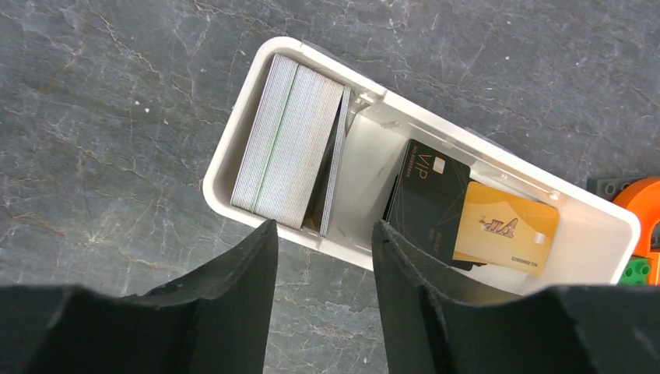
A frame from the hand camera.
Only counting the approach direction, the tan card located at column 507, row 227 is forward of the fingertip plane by 59 mm.
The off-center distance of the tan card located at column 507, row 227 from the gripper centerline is 141 mm to the right.
